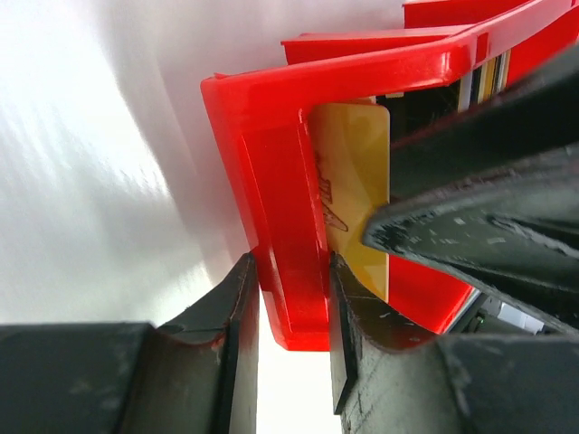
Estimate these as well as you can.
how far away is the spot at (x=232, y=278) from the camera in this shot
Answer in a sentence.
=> The z-distance from the camera to the spot at (x=232, y=278) is 0.110 metres.
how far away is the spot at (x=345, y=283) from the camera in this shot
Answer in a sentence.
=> The z-distance from the camera to the spot at (x=345, y=283) is 0.107 metres.
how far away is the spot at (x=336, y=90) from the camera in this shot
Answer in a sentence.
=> The z-distance from the camera to the spot at (x=336, y=90) is 0.095 metres.
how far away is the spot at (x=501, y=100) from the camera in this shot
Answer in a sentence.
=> The z-distance from the camera to the spot at (x=501, y=100) is 0.107 metres.
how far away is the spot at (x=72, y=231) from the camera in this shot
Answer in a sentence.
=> The z-distance from the camera to the spot at (x=72, y=231) is 0.115 metres.
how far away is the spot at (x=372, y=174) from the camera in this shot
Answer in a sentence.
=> The z-distance from the camera to the spot at (x=372, y=174) is 0.111 metres.
